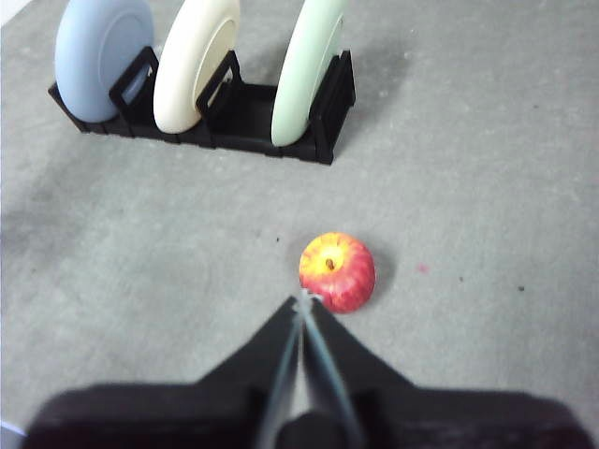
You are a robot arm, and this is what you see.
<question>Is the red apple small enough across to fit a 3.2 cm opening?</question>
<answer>no</answer>
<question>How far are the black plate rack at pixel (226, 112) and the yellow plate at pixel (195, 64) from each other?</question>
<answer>14.2 cm</answer>
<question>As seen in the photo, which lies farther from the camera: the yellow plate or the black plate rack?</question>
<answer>the black plate rack</answer>
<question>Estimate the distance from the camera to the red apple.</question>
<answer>37.2 cm</answer>
